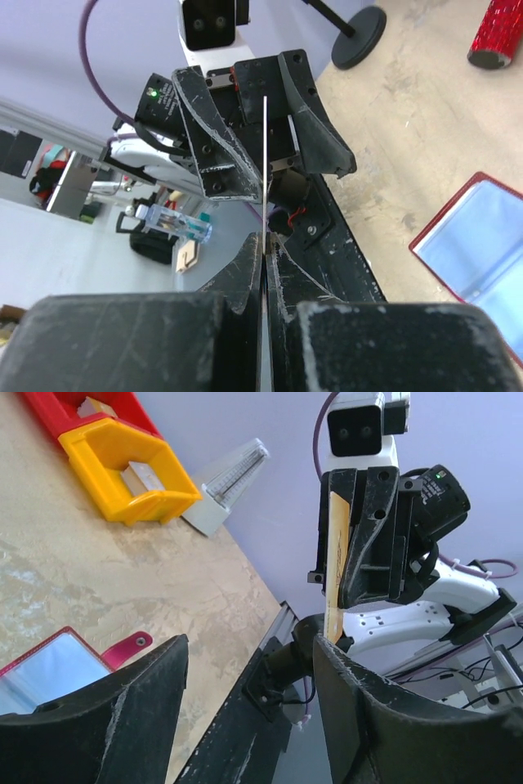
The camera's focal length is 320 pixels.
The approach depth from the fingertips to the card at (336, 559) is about 2.3 in.
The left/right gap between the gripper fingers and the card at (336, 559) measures 2.0 in right.
